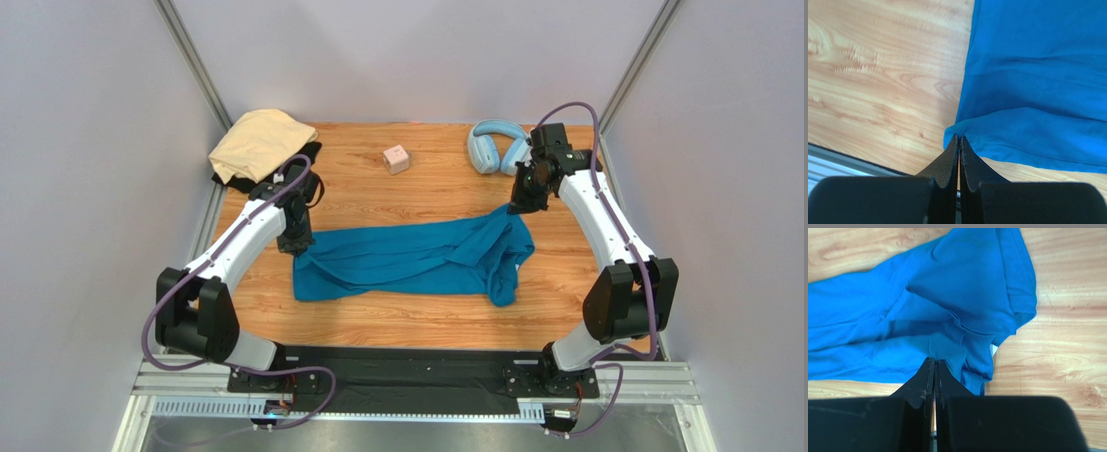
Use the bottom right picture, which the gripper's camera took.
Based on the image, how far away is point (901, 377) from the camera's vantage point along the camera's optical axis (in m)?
0.36

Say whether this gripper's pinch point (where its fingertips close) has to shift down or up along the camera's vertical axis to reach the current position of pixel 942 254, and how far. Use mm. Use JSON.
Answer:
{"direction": "up", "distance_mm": 121}

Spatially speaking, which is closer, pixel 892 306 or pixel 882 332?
pixel 892 306

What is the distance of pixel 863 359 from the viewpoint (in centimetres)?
34.5

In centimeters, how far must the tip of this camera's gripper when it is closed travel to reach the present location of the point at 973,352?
14.7

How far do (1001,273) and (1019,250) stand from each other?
31 mm

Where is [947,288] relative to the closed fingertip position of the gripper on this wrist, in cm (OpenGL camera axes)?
(0.3, 8.6, -11.9)

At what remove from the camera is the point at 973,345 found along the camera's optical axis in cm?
28.9

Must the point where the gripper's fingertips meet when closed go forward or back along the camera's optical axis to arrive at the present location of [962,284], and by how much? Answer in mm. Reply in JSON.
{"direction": "forward", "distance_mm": 115}

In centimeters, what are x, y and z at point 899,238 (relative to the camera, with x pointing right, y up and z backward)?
(-7.7, 13.5, -25.7)

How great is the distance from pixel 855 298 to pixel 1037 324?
0.892 ft

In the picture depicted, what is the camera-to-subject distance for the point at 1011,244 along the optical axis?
242mm

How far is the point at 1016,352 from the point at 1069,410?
28.1cm

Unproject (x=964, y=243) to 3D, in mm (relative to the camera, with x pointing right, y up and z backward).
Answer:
(8, 114, -238)

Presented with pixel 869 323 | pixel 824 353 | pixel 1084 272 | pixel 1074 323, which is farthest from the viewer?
pixel 824 353

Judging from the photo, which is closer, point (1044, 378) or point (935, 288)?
point (935, 288)

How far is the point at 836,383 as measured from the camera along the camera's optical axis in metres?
0.40

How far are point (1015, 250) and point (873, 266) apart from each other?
0.633ft

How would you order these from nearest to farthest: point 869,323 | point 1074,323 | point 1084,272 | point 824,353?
1. point 1084,272
2. point 1074,323
3. point 869,323
4. point 824,353

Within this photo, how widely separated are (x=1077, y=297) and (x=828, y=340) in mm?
398

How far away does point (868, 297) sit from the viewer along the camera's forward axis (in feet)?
0.96

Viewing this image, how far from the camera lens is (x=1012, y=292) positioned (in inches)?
10.23

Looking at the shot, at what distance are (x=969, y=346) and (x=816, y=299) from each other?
0.861 feet

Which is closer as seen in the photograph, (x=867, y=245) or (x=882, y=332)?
(x=867, y=245)

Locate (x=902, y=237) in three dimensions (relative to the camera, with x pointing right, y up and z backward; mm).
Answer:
(-72, 134, -256)

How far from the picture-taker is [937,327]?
29.8cm

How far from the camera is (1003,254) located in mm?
247
